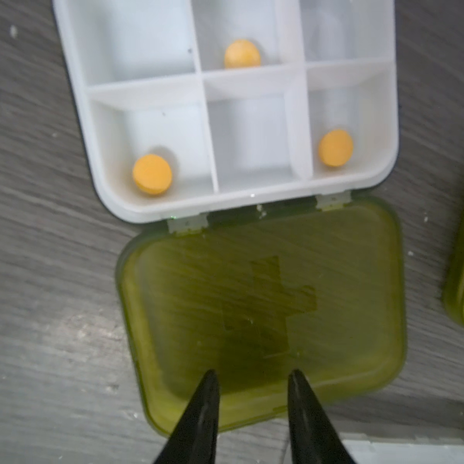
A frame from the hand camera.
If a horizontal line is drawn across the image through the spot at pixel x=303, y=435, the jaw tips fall above it.
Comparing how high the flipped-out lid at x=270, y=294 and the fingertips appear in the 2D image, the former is higher.
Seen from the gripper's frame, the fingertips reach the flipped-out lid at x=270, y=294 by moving 0.3 cm to the right, 2.4 cm up and 1.6 cm forward.
